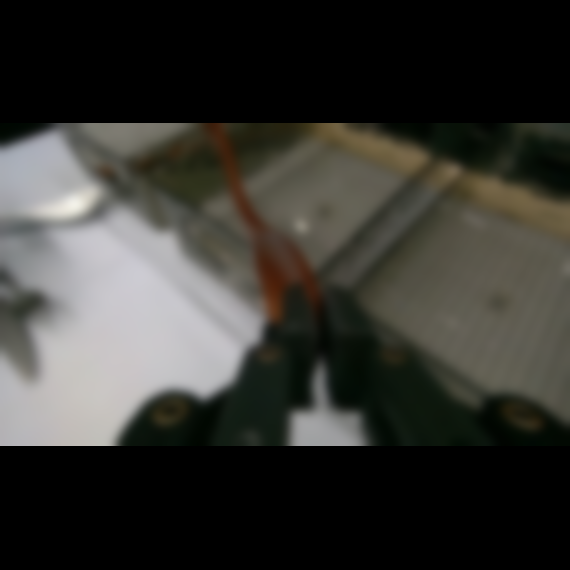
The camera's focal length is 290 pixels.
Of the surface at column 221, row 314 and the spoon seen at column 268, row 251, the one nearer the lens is the spoon seen at column 268, row 251.
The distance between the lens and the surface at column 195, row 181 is 0.269m.
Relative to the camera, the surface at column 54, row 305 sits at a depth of 0.239m.
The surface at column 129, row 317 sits 0.231m from the camera.
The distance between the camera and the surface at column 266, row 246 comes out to 0.137m.
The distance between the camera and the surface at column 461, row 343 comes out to 0.210m.
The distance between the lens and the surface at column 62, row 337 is 0.222m.
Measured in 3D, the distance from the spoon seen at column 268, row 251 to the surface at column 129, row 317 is 0.155m.
